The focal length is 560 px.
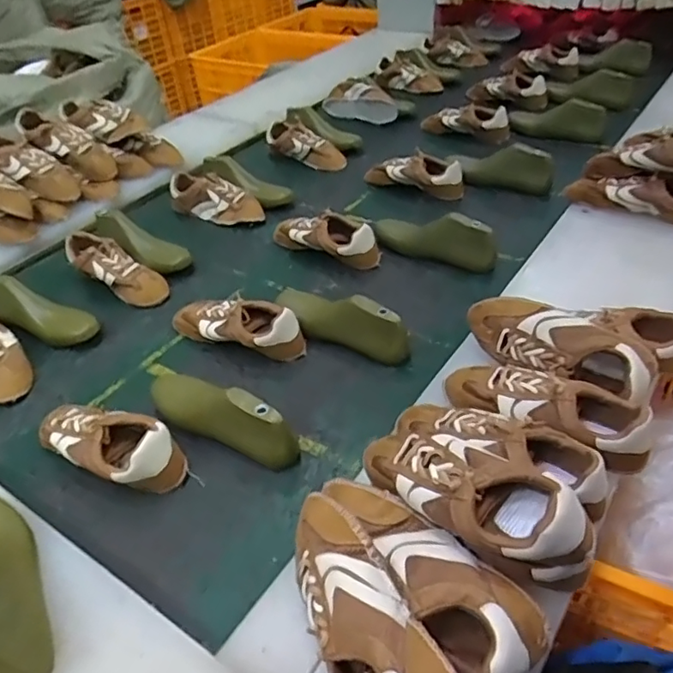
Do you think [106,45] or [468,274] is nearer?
[468,274]

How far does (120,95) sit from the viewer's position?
1511 millimetres

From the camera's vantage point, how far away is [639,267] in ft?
3.15

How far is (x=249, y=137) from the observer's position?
5.127 ft

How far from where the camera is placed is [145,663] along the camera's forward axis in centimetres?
49.2

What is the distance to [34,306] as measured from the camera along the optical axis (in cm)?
94.1

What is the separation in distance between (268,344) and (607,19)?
2.13m

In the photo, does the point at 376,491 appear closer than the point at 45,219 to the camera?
Yes

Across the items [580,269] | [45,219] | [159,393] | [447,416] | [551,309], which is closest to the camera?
[447,416]

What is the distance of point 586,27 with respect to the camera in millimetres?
2278

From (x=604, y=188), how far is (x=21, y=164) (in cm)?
113.7

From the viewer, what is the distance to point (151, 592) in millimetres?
586

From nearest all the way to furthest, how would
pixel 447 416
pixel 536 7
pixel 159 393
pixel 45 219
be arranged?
pixel 447 416 → pixel 159 393 → pixel 45 219 → pixel 536 7

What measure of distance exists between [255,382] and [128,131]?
784 mm

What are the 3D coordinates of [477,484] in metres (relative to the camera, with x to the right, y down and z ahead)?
(0.120, 0.127, 0.468)

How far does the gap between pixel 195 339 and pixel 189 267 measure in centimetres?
21.3

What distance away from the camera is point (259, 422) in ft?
2.16

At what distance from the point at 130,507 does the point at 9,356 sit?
0.35 meters

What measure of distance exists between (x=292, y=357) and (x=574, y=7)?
2148mm

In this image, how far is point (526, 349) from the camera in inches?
27.39

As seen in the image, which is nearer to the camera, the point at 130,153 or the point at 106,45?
the point at 130,153

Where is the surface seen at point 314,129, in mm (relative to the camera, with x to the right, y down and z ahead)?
(-55, -516, 1435)

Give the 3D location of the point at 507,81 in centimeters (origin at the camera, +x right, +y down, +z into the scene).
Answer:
(51.4, -76.4, 170.7)
